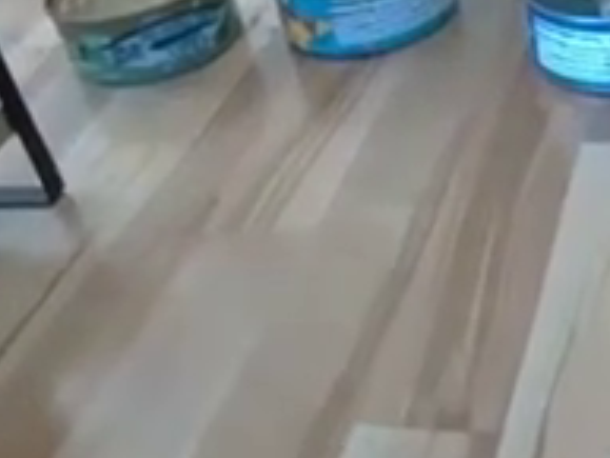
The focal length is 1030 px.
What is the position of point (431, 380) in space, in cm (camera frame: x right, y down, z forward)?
(3.7, 4.4, 29.8)

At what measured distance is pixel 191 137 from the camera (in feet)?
1.49

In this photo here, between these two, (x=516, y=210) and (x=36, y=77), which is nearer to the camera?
(x=516, y=210)

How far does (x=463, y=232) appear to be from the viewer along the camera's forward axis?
0.35 meters

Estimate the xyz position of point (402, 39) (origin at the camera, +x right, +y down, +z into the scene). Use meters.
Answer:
(0.046, -0.084, 0.472)

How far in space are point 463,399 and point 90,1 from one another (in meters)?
0.31

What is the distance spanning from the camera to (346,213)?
37.9 cm

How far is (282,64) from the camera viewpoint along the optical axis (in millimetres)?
491

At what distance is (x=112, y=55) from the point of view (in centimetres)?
50.3

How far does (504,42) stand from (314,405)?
0.22 meters

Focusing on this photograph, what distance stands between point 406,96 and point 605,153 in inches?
3.93

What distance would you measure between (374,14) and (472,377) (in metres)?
0.22

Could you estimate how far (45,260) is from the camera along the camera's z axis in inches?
15.93

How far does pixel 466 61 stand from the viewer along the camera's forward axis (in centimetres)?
45.1

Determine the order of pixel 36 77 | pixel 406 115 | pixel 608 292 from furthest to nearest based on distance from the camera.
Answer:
1. pixel 36 77
2. pixel 406 115
3. pixel 608 292

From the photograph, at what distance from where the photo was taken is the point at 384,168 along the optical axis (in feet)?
1.30

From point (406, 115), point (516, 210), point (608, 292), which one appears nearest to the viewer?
point (608, 292)

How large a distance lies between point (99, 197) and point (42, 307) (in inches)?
2.63

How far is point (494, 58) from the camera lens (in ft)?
1.46

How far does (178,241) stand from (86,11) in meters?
0.17

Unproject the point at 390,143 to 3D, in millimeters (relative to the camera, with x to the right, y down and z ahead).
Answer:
(35, -33, 411)

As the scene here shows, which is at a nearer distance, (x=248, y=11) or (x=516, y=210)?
(x=516, y=210)

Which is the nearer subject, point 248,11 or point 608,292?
point 608,292
